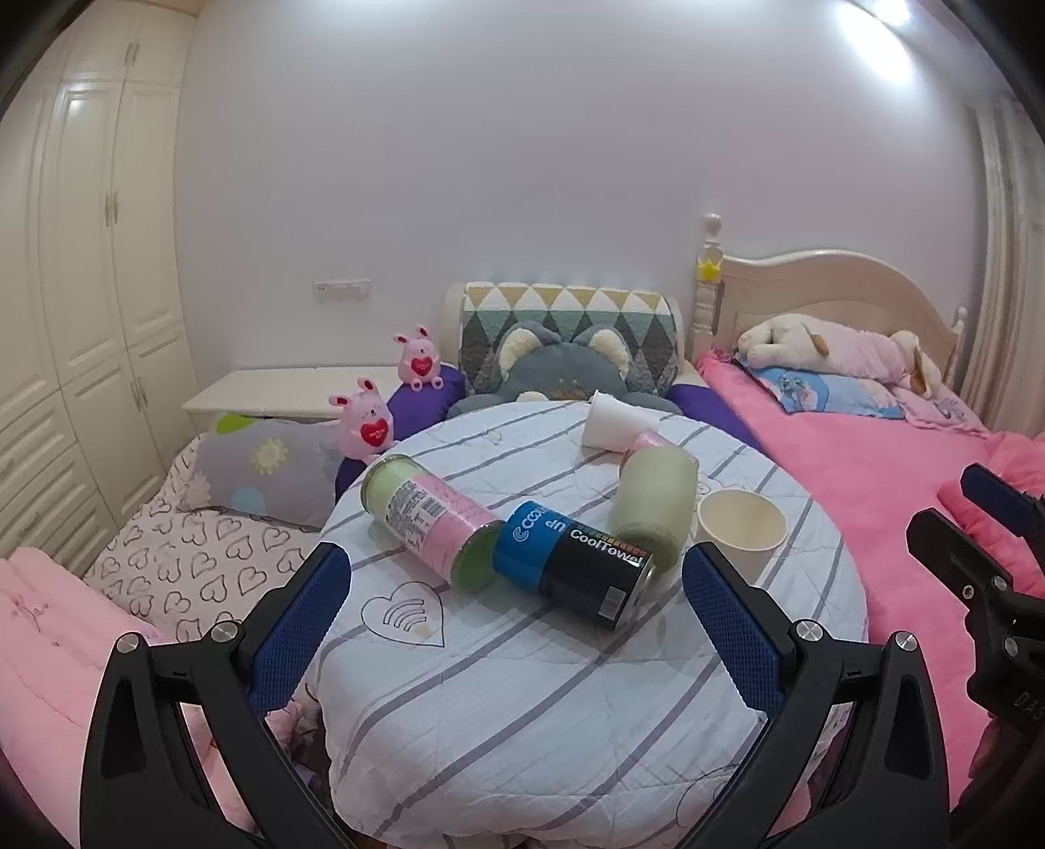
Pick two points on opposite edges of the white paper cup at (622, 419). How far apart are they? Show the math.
Real size ≈ 5.8 cm
Opposite edges: (614, 451), (627, 403)
Apparent size = √((627 - 614)² + (451 - 403)²) = 50 px
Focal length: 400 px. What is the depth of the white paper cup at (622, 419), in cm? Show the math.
Distance from the camera = focal length · real size / apparent size = 400 · 5.8 / 50 = 46.4 cm
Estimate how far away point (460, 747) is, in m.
0.182
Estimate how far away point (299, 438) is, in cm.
101.2
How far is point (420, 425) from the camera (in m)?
0.864
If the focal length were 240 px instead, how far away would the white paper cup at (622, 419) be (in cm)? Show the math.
Distance from the camera = focal length · real size / apparent size = 240 · 5.8 / 50 = 27.8 cm
